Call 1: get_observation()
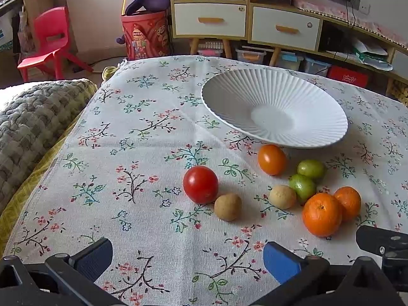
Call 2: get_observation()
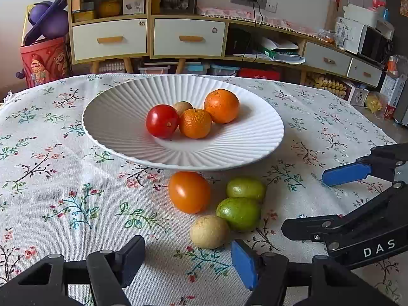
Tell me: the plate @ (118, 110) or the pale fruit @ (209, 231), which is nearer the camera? pale fruit
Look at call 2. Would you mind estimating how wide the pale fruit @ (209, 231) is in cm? 2.8
